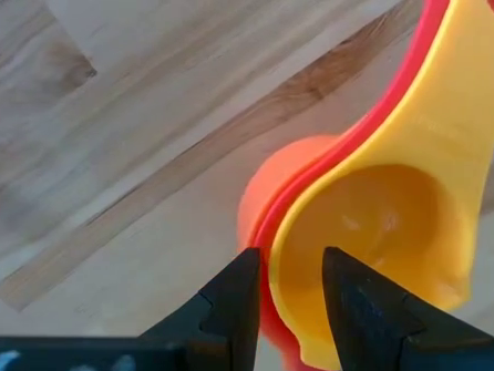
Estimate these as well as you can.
**In pixel coordinates with the origin at the top-left and y increasing downward, which has the larger y value: the orange cup near column 271, row 199 or the handles?**
the orange cup

**Suppose the orange cup near column 271, row 199 was accidentally set down in the handles's spot. To return it, should it go right or left in this view?**
left

**Listing the yellow cup near column 392, row 222 and the handles by position from left to right, someone accidentally reversed the order. Which ended up last, the handles or the yellow cup near column 392, row 222?**
the yellow cup

**Which side of the orange cup near column 271, row 199, left or right from the camera's view, can a gripper come in from sideways with no risk of bumping the yellow cup near column 392, row 222?**
left

**Tearing strips off a print of this image starting at its bottom, which of the handles or the yellow cup near column 392, row 222 is torn away first?**
the yellow cup

